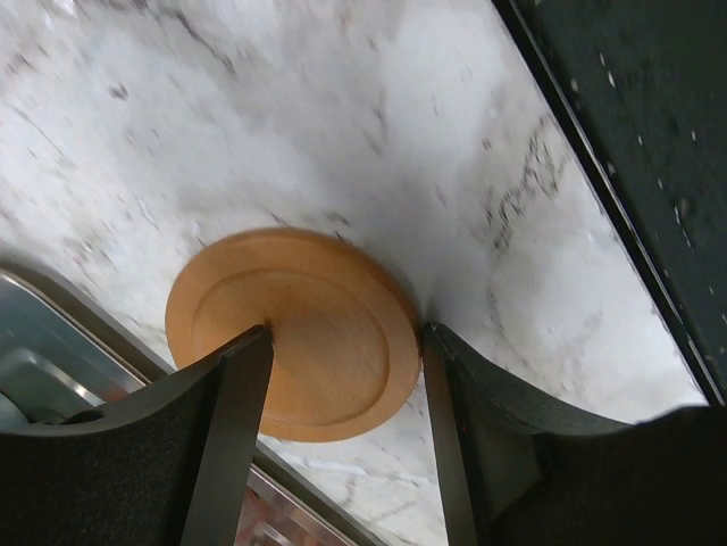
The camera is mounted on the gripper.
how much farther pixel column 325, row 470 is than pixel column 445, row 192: 69 mm
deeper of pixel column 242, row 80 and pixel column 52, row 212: pixel column 52, row 212
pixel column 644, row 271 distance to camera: 133 mm
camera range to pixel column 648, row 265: 132 mm
